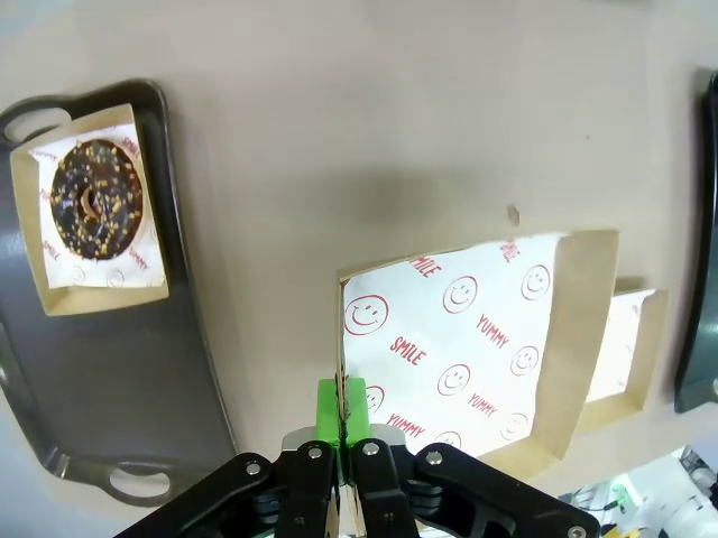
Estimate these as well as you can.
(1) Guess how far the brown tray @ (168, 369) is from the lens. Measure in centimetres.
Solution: Maybe 33.9 centimetres.
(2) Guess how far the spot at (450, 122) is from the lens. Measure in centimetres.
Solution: Maybe 29.3 centimetres.
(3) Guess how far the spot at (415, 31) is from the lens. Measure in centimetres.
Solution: Maybe 27.0 centimetres.
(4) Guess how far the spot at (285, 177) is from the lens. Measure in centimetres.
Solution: Maybe 30.0 centimetres.
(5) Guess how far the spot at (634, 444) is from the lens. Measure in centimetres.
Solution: Maybe 40.9 centimetres.
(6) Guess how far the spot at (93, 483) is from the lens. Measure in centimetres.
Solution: Maybe 36.7 centimetres.
